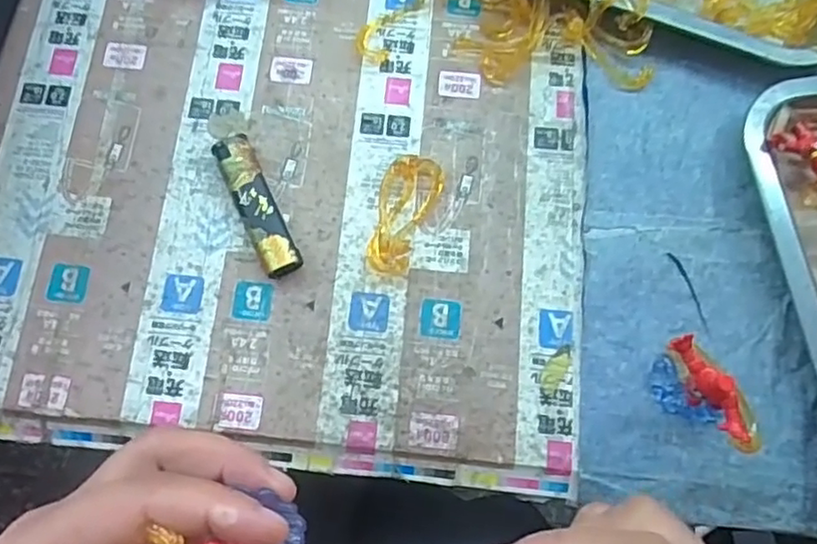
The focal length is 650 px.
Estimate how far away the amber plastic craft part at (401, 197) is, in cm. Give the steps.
Edges: (425, 157), (374, 272)
Actual size ≈ 6.6 cm
Apparent size = √((425 - 374)² + (272 - 157)²) = 126 px
Distance = focal length × actual size / apparent size = 650 × 6.6 / 126 = 34.0 cm
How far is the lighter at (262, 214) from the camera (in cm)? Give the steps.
Edges: (226, 137), (287, 274)
Actual size ≈ 7.9 cm
Apparent size = √((287 - 226)² + (274 - 137)²) = 150 px
Distance = focal length × actual size / apparent size = 650 × 7.9 / 150 = 34.2 cm
